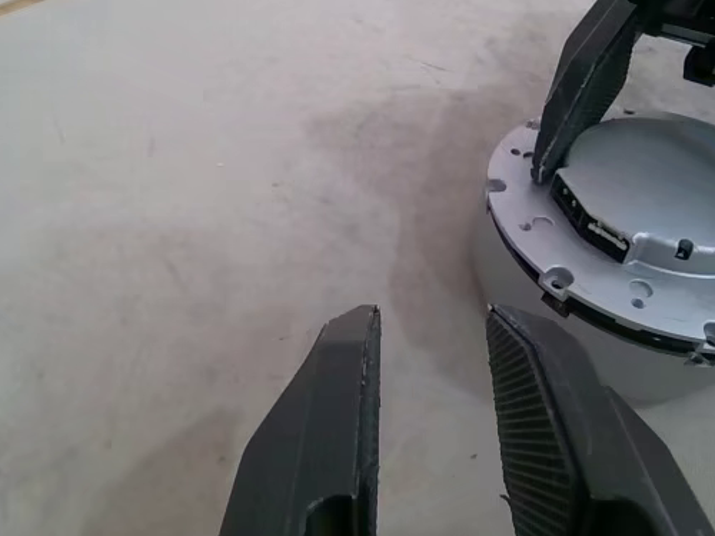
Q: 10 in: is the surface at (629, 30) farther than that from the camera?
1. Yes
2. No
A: 2. No
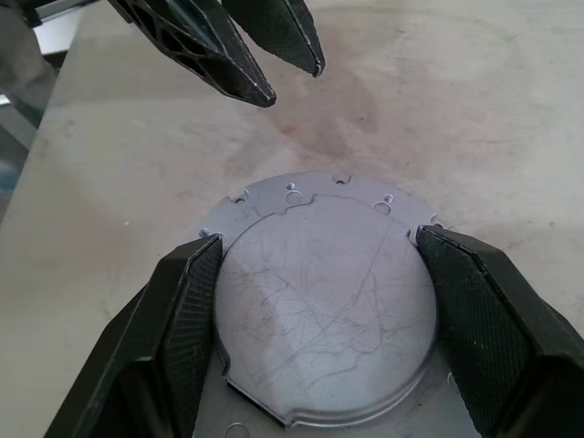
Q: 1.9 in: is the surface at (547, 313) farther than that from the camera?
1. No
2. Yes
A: 2. Yes
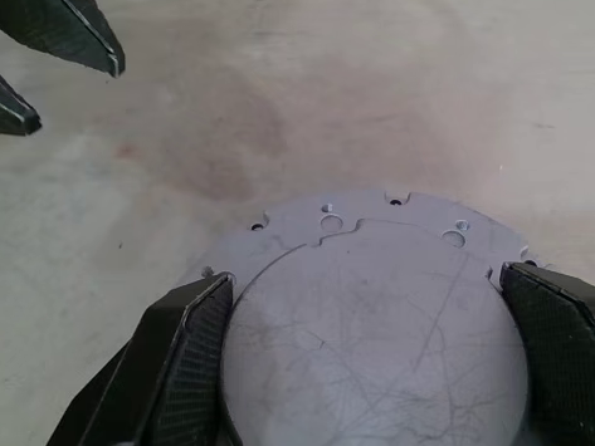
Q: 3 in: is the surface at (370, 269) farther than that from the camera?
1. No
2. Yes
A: 2. Yes
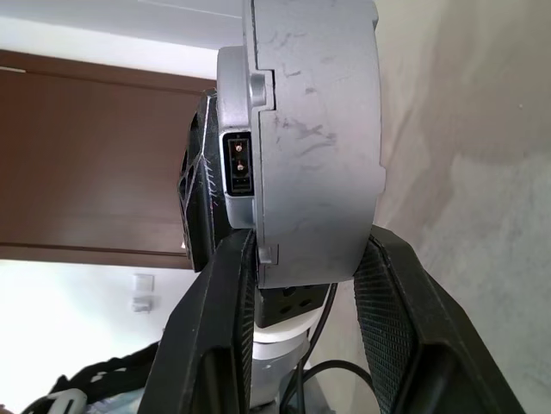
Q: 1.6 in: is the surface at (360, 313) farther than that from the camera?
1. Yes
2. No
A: 1. Yes
